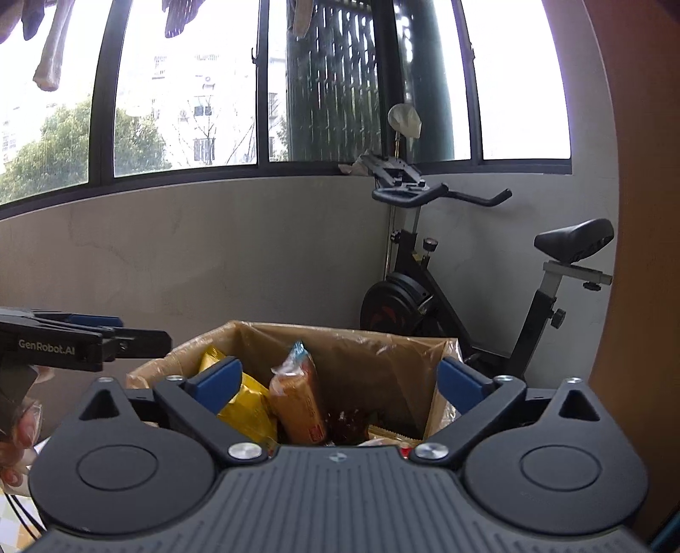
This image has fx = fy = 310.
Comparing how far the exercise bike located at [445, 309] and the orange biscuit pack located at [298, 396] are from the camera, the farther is the exercise bike.
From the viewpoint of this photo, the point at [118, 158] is 3.4ft away.
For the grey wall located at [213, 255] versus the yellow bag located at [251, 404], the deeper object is the grey wall.
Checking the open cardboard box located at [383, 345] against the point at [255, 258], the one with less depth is the open cardboard box located at [383, 345].
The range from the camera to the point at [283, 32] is 4.2ft.
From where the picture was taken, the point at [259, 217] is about 4.3ft away.
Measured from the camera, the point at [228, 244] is 4.1ft away.
